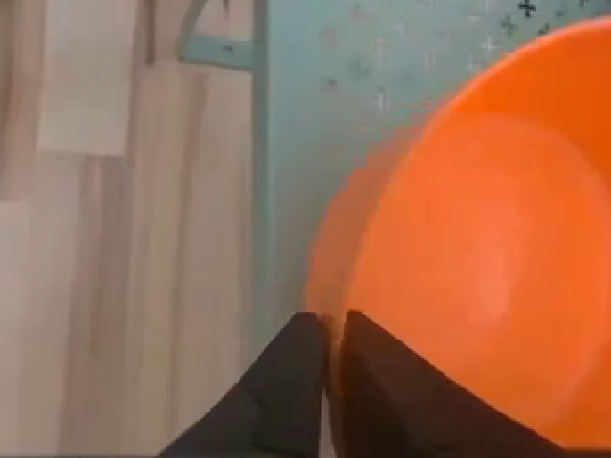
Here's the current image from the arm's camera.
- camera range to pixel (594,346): 15.2 centimeters
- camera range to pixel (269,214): 13.9 centimeters
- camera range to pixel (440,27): 16.9 centimeters
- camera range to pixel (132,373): 26.4 centimeters
